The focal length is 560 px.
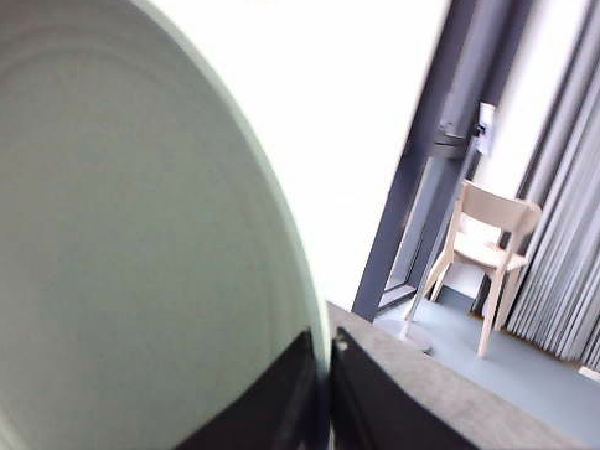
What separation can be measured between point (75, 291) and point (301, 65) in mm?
939

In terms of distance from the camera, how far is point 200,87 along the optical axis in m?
0.146

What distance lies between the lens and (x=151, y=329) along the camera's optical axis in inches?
6.76

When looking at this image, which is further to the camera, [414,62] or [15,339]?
[414,62]

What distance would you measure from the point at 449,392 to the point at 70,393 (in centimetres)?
72.0

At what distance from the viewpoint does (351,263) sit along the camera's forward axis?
155.5cm

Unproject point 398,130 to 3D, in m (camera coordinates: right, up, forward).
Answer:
(0.274, 0.262, 1.555)

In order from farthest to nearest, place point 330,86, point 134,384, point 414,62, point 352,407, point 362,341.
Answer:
point 414,62 > point 330,86 > point 362,341 > point 134,384 > point 352,407

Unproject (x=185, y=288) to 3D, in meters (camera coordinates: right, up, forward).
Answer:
(-0.033, -0.018, 0.164)

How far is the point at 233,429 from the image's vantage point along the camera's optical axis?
86 millimetres

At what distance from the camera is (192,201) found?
0.512ft

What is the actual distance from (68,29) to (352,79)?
113.6 centimetres

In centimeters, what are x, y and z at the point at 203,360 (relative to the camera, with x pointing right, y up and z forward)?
(-2.8, -4.0, 16.6)

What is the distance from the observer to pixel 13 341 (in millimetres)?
194

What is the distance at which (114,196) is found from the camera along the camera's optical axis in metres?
0.166

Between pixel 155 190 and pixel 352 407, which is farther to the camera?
pixel 155 190

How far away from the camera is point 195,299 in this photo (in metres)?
0.163

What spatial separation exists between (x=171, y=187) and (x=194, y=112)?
0.074ft

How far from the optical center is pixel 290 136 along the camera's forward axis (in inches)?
43.23

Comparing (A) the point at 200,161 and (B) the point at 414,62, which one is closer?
(A) the point at 200,161

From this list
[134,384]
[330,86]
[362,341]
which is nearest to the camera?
[134,384]

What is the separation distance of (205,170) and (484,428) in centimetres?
72.2

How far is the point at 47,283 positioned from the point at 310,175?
1.040 meters
